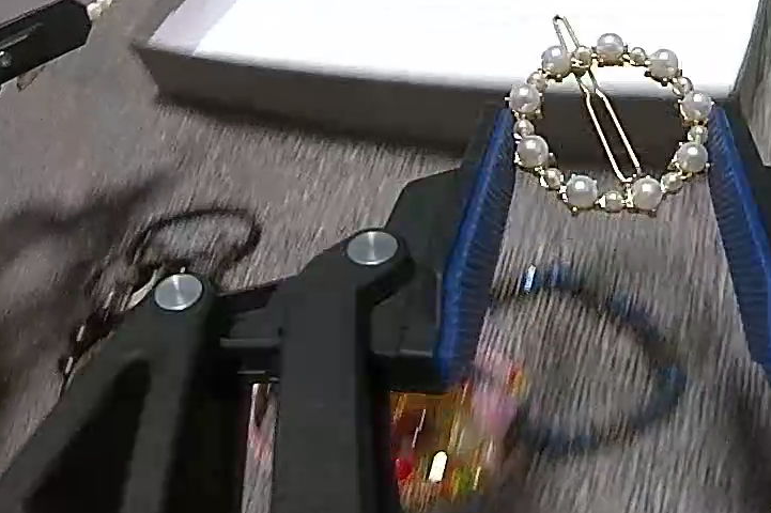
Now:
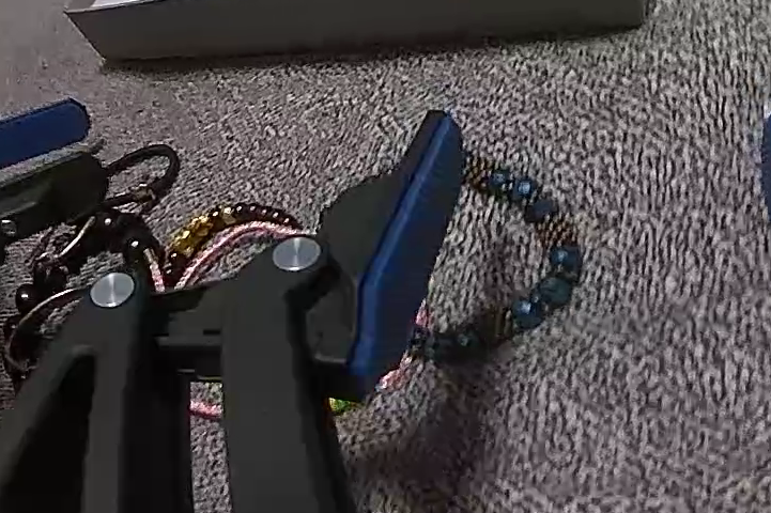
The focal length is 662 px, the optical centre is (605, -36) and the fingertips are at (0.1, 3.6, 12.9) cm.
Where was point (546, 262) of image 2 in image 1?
[653, 378]
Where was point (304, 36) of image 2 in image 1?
[391, 122]
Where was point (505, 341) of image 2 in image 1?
[616, 445]
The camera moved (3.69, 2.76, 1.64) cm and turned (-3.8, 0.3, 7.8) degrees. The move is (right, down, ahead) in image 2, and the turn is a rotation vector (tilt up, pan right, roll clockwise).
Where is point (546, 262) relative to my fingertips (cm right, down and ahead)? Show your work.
Match in image 1: (653, 378)
Lens distortion: too large to triangulate
Depth by eye ≈ 13.0 cm
Right of the camera ≈ -1.3 cm
Down from the camera ≈ 6.3 cm
From the fingertips = (right, down, depth) − fingertips = (-1.3, 6.3, 13.0) − (0.1, 3.6, 12.9) = (-1.4, 2.7, 0.1) cm
Is that point where the fingertips would close? no
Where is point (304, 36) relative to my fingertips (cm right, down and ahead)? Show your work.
Match in image 1: (391, 122)
Lens distortion: too large to triangulate
Depth by eye ≈ 21.0 cm
Right of the camera ≈ -10.4 cm
Down from the camera ≈ 2.5 cm
From the fingertips = (right, down, depth) − fingertips = (-10.4, 2.5, 21.0) − (0.1, 3.6, 12.9) = (-10.5, -1.1, 8.1) cm
Is that point where the fingertips would close? no
